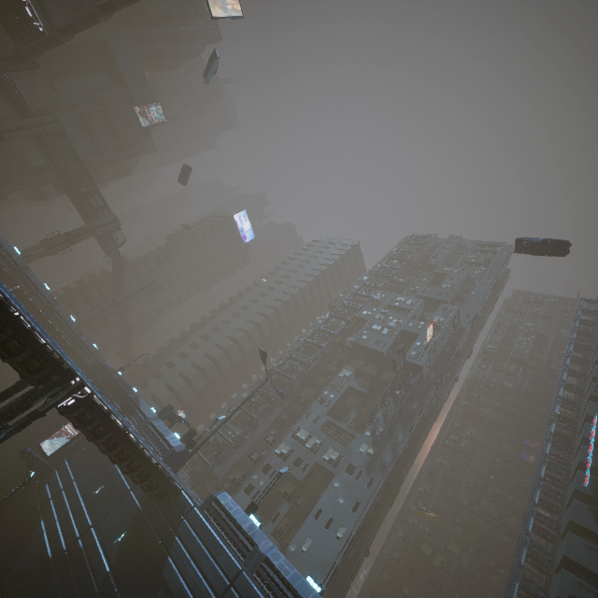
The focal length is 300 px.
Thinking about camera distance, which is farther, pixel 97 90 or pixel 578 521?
pixel 97 90

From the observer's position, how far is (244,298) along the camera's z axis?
77.1m

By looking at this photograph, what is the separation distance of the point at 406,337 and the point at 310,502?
91.4ft

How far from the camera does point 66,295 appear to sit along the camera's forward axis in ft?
220

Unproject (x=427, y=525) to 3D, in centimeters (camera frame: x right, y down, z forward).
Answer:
(2131, 3758, 4959)

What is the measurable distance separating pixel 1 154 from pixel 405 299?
77.7m

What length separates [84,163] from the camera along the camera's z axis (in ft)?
205

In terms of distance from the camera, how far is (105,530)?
2297 cm

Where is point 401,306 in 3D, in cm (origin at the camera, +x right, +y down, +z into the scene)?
(1854, 127, 5419)

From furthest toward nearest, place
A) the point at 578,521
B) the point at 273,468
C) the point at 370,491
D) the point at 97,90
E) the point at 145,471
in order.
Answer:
the point at 97,90 → the point at 273,468 → the point at 370,491 → the point at 578,521 → the point at 145,471

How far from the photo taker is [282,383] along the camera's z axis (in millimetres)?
47844

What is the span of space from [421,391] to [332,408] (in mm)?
12923

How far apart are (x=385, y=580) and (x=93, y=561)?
44.0m

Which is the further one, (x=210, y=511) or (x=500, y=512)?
(x=500, y=512)

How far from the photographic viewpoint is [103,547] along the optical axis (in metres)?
22.2

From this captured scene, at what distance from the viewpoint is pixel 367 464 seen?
35.8m

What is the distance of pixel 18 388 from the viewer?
1736cm

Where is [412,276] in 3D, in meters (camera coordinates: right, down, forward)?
(25.37, -5.12, 66.81)

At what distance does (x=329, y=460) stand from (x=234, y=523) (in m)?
18.6

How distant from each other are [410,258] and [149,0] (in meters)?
87.6

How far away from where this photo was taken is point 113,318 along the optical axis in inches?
2817

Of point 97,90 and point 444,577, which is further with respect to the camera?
point 97,90

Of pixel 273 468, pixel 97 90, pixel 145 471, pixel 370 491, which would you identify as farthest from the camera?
pixel 97 90
